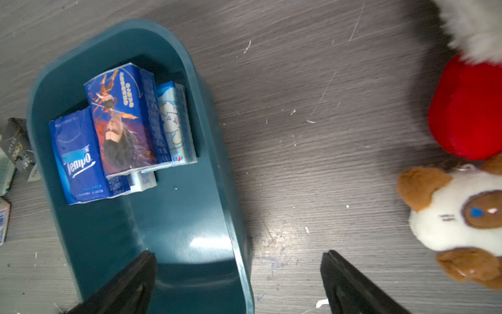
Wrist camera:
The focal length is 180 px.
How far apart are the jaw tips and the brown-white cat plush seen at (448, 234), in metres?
0.146 metres
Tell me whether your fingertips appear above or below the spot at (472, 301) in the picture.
above
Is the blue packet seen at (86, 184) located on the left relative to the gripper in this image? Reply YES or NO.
YES
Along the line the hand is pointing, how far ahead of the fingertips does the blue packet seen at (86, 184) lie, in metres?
0.063 metres
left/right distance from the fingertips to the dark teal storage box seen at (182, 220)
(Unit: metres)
left 0.072 metres
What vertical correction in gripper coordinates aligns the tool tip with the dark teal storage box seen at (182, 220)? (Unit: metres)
down 0.063 metres
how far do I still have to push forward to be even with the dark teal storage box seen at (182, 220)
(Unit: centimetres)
8.9 centimetres
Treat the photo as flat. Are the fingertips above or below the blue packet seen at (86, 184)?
below
